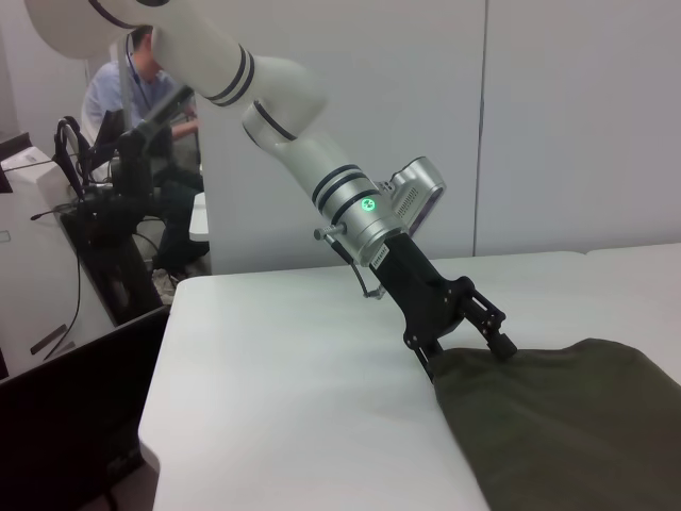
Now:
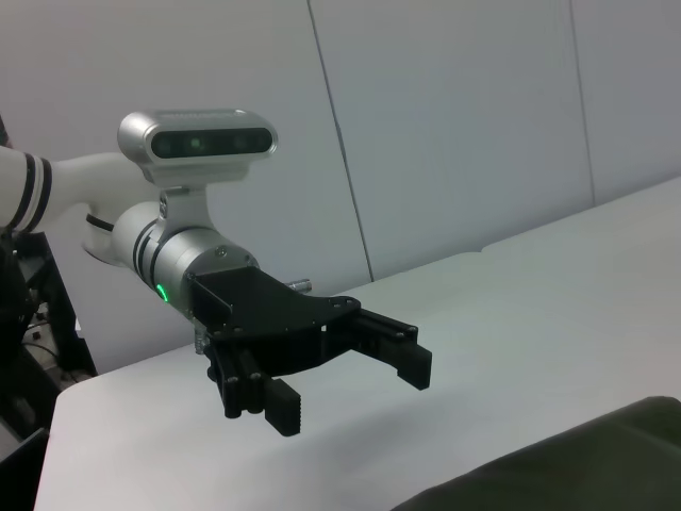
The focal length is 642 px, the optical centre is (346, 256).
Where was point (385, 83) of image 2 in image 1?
[538, 72]
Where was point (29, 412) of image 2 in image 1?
[124, 295]
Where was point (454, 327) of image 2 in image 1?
[546, 316]
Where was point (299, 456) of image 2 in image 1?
[385, 386]
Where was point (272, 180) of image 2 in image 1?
[407, 140]
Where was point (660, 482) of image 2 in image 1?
out of view
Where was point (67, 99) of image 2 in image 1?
[249, 25]
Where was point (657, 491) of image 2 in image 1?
out of view
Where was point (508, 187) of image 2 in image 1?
[629, 200]
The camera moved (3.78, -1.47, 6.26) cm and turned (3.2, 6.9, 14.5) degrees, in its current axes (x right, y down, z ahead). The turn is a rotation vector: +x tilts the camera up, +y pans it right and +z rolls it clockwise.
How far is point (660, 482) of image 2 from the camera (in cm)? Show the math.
Match in image 1: out of view, so can't triangulate
Depth ≈ 41.1 cm
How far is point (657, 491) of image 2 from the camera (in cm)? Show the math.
Match in image 1: out of view, so can't triangulate
Depth ≈ 40.4 cm
